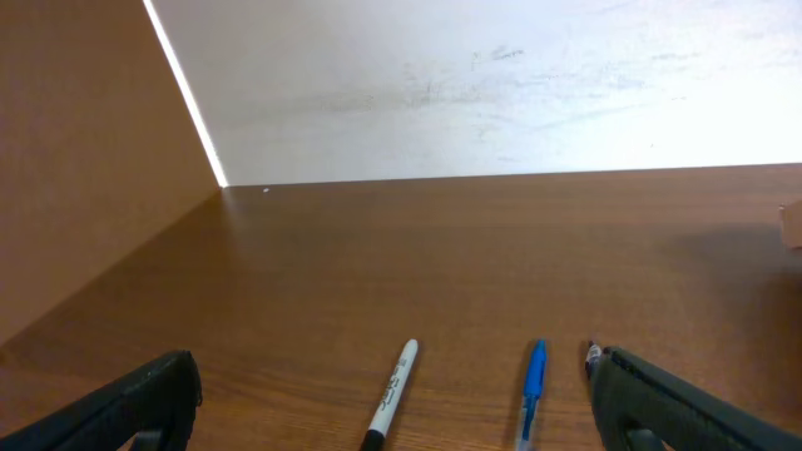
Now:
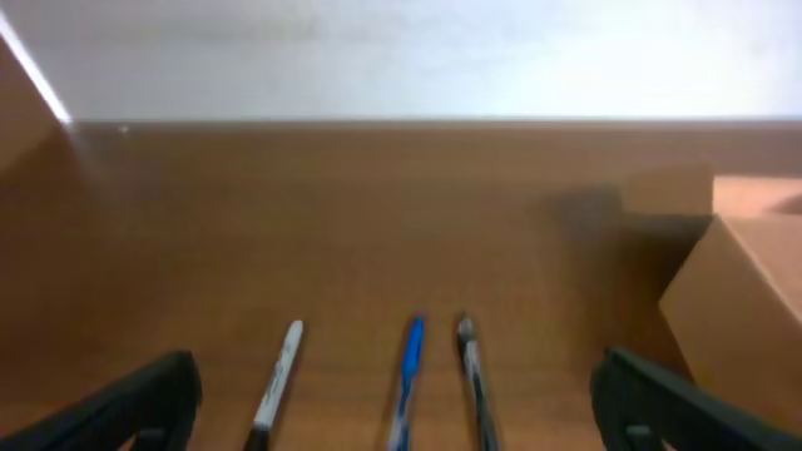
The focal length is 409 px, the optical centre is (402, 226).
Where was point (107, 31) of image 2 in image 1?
[265, 112]
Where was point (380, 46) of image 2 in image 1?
[490, 106]
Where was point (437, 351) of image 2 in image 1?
[564, 377]
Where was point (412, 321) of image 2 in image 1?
[534, 345]
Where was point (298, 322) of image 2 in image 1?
[414, 341]
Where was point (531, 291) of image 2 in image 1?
[671, 324]
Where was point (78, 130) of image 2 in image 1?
[231, 192]
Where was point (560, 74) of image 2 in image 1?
[679, 119]
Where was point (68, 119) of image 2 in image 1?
[225, 185]
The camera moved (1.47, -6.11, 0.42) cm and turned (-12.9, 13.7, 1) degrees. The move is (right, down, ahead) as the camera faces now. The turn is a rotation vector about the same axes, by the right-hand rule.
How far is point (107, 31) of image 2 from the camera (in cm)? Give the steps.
Match in image 1: (265, 112)
Lens distortion: small
Without the rotation = (265, 112) rotated by (12.9, -13.7, -1) degrees = (118, -15)
Parallax in y = -15 - 31 = -46 px
Pixels from centre = -15 - 226 = -241 px
Depth = (focal length · move down - pixels from centre · move ahead) / parallax = (409 · (-6.11) - (-241) · 0.42) / (-46) = (-2498.99 - (-101.22)) / (-46) = -2397.77 / (-46) = 52.1 cm
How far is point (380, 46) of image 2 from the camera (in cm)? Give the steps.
Match in image 1: (490, 106)
Lens distortion: small
Without the rotation = (490, 106) rotated by (12.9, -13.7, -1) degrees = (391, 0)
Parallax in y = 0 - 46 = -46 px
Pixels from centre = 0 - 226 = -226 px
Depth = (focal length · move down - pixels from centre · move ahead) / parallax = (409 · (-6.11) - (-226) · 0.42) / (-46) = (-2498.99 - (-94.92)) / (-46) = -2404.07 / (-46) = 52.3 cm
